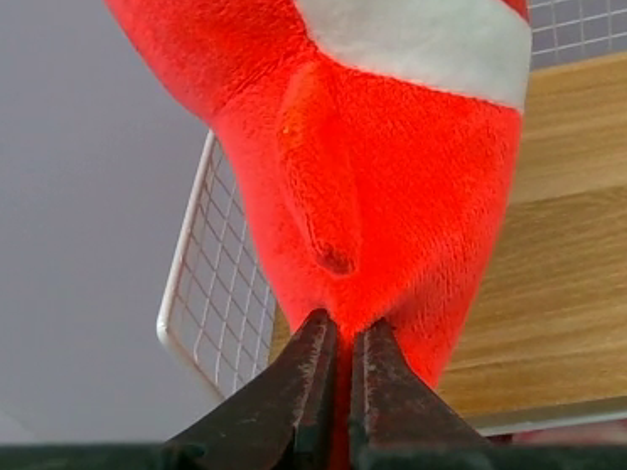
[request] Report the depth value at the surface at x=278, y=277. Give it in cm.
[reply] approx. 14.5 cm
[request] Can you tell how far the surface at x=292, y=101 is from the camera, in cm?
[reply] approx. 13.3 cm
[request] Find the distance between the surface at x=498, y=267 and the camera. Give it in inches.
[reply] approx. 9.8 in
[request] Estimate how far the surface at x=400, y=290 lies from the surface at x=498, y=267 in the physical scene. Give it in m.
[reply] approx. 0.126 m
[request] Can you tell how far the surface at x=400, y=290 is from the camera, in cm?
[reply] approx. 13.6 cm
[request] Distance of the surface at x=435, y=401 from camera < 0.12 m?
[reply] yes
